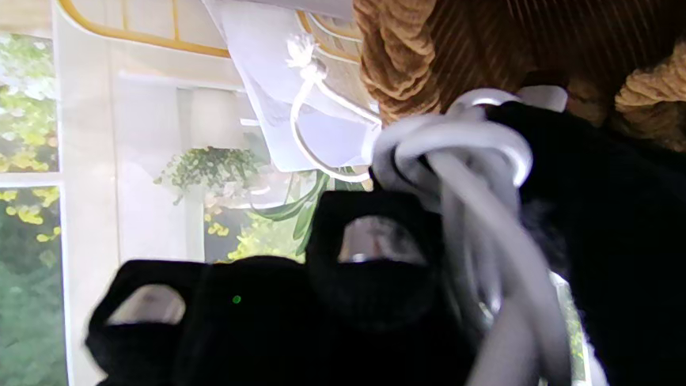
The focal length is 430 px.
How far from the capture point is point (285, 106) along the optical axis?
0.539 meters

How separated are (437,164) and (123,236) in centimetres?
39.7

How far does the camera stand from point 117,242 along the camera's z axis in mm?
400

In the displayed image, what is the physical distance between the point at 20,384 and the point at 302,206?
334 millimetres

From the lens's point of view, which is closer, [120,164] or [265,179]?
[120,164]

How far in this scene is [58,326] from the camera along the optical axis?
36.2cm

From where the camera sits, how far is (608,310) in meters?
0.063

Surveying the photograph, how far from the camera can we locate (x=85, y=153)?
0.386 metres

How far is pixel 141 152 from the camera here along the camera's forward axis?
421 mm

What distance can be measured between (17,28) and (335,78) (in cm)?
36.7

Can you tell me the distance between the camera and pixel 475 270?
75 millimetres

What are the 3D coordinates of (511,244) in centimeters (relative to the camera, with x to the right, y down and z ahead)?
(2.7, 0.8, 7.3)

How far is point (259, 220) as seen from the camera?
0.511 metres

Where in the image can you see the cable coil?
[470,153]

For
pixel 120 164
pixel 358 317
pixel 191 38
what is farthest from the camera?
pixel 191 38

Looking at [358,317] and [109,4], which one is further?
[109,4]

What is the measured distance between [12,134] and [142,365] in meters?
0.383

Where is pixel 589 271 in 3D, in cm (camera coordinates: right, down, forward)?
(3.6, 1.2, 6.7)
